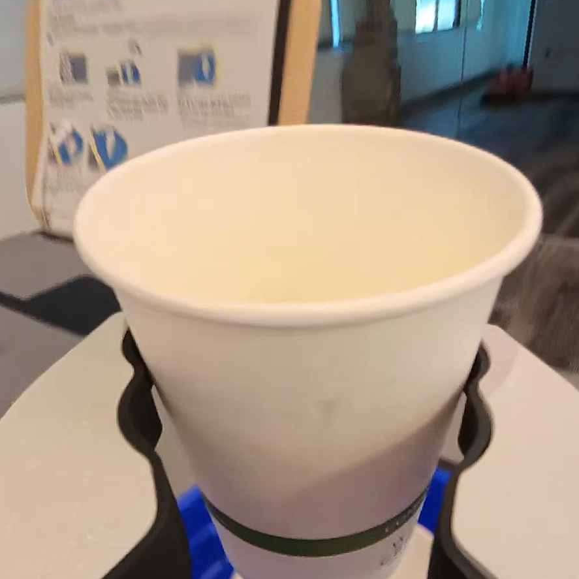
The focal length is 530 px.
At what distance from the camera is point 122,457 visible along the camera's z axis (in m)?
0.081

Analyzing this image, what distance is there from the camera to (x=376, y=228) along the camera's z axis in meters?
0.140

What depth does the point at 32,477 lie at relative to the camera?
0.253ft

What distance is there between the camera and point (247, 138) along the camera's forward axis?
0.141 metres

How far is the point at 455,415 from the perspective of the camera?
400 millimetres

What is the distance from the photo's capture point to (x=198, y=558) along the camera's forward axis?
24.8cm

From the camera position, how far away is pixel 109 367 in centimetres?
10.3
